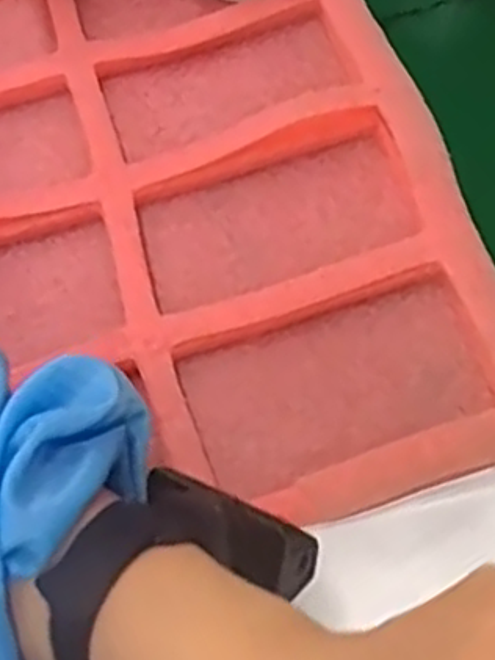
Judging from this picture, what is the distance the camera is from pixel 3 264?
0.477 meters

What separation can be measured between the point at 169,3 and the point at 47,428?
316 millimetres

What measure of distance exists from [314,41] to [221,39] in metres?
0.055

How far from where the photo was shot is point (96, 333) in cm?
45.8

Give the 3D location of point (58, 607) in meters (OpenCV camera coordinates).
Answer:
(-0.061, 0.087, 0.302)

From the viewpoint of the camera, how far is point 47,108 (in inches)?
20.37

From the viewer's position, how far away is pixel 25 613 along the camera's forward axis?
0.335 m

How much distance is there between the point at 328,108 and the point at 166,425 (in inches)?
7.24

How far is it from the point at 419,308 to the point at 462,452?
7.6cm

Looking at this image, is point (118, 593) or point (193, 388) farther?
point (193, 388)

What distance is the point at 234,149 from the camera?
1.570ft

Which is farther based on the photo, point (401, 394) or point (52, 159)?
point (52, 159)

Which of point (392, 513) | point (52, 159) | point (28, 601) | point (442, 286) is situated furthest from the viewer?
point (52, 159)

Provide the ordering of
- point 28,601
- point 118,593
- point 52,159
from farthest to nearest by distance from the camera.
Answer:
point 52,159
point 28,601
point 118,593

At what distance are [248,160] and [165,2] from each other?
0.440 feet

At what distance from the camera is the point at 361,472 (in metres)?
0.414

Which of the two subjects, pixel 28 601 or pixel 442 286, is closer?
pixel 28 601

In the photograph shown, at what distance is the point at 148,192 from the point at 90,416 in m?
0.175

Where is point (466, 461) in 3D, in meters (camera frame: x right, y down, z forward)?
(0.094, 0.055, 0.414)

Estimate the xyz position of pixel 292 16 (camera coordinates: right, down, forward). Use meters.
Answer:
(0.027, -0.186, 0.523)

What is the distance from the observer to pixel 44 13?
1.742ft

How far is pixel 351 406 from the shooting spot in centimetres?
44.0

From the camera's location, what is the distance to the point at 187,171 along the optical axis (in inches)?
18.87
